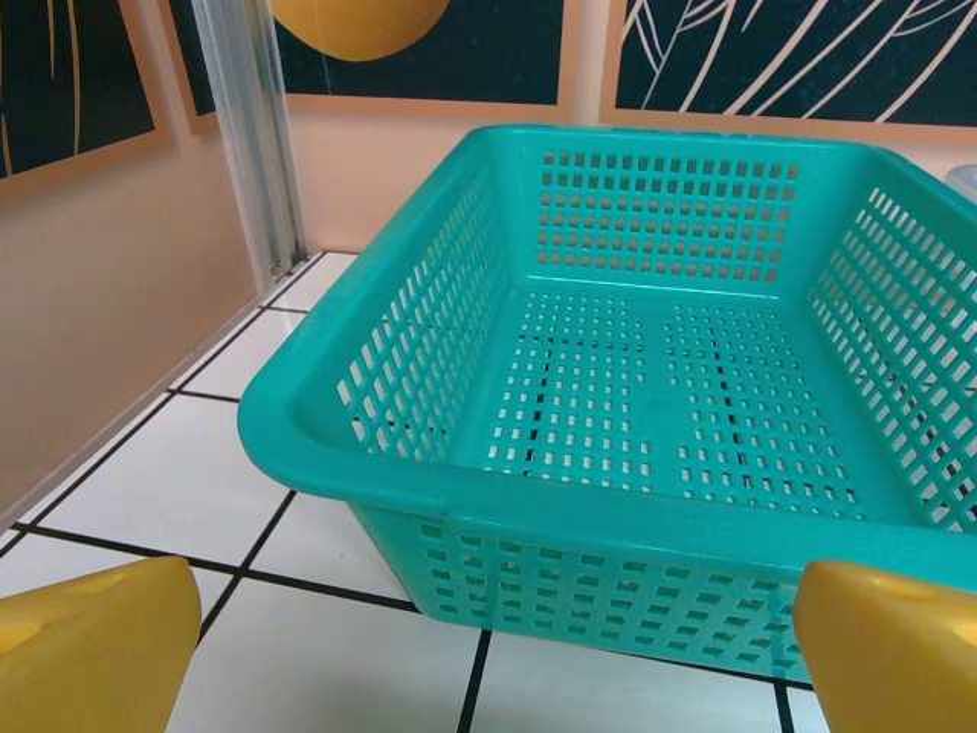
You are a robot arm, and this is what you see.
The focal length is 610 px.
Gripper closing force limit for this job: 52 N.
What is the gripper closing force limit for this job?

The gripper closing force limit is 52 N.

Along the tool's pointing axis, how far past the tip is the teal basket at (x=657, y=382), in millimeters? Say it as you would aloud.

Two hundred twenty-eight millimetres.

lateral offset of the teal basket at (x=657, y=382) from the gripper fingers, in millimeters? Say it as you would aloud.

Ninety-two millimetres to the right.

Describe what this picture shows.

An empty teal plastic basket with holes in its sides sits on white tiles with dark grout, in front of a wall with dark decorative panels, with yellow gripper fingers at the lower edges.

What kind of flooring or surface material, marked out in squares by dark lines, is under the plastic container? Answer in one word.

Tile

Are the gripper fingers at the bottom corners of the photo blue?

No, they are yellow.

